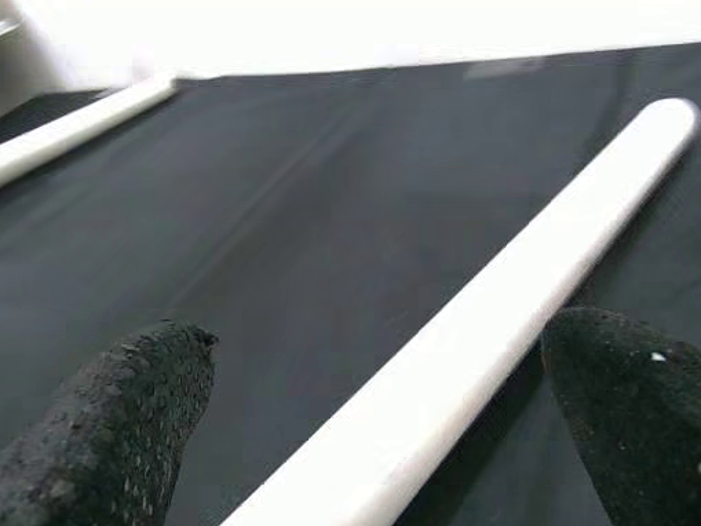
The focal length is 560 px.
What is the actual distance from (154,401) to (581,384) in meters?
0.065

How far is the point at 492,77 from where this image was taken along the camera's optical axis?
0.456 meters

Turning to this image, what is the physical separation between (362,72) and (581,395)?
50.9 cm

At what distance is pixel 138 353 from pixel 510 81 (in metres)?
0.419

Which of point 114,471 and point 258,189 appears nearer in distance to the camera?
point 114,471

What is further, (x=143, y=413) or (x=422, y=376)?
(x=422, y=376)

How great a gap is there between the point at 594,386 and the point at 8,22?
913mm

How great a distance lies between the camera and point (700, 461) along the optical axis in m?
0.063

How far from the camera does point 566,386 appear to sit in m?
0.096

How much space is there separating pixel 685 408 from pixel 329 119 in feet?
1.478

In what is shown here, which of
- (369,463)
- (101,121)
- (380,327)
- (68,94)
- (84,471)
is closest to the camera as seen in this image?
(84,471)

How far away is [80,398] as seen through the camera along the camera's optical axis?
6.6 centimetres

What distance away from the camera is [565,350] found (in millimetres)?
96

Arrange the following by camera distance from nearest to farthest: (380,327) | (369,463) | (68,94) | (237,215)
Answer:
(369,463) < (380,327) < (237,215) < (68,94)

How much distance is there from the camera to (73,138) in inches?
23.92

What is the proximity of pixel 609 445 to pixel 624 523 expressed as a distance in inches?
0.42

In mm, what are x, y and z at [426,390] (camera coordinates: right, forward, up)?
(26, 193, -44)

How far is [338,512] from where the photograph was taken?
166 millimetres

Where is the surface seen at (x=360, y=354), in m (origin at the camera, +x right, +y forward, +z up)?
(0.004, 0.256, -0.042)

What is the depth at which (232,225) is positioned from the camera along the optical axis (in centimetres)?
39.4

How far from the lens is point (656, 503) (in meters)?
0.071

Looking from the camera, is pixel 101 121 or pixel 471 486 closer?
pixel 471 486

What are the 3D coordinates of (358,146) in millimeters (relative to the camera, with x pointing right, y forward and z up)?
(6, 434, 87)
